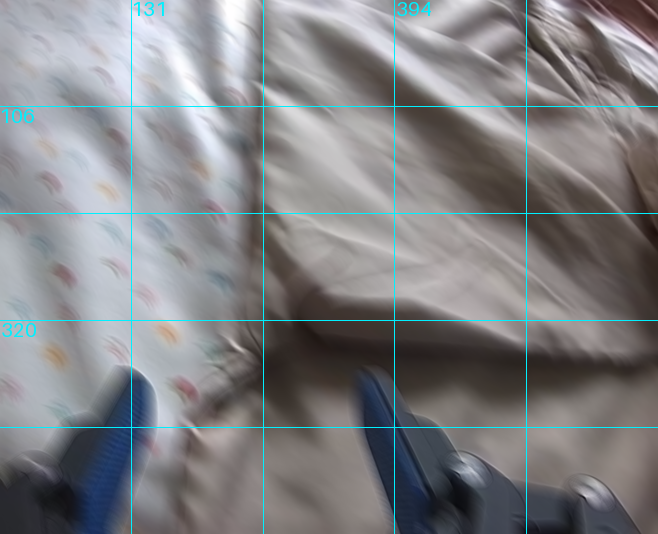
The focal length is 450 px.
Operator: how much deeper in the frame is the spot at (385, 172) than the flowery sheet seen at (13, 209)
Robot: 2.4 in
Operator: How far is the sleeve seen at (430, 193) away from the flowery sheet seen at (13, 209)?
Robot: 8.2 in
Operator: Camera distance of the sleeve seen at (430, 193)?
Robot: 9.1 in
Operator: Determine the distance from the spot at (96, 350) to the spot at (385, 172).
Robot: 6.4 in
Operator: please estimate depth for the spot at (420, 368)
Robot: 7.0 in
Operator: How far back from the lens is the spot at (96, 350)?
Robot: 5.9 in
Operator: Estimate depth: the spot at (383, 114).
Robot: 9.8 in
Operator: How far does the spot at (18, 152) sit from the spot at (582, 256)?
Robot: 12.4 in
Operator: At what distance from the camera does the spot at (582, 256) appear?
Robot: 9.3 in
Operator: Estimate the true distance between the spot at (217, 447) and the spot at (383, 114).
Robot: 7.9 in
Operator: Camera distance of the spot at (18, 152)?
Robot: 7.0 in
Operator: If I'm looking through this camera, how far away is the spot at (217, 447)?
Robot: 5.3 in
